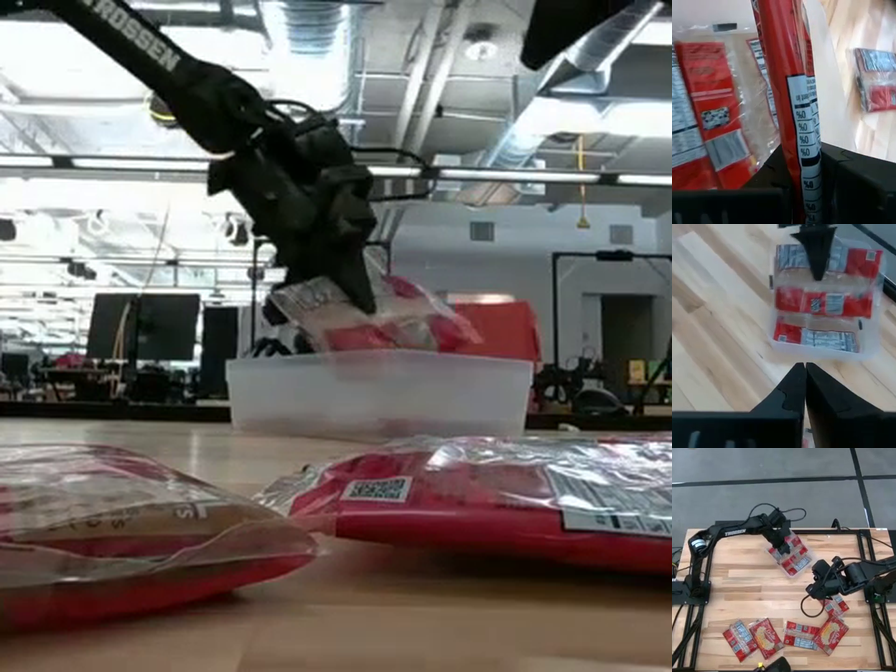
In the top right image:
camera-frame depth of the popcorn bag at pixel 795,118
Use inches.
2.6 inches.
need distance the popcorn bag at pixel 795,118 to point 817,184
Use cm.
2.2 centimeters.
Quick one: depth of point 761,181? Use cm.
6.1 centimeters.
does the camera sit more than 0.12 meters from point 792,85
No.
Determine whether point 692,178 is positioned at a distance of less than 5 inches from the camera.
No.
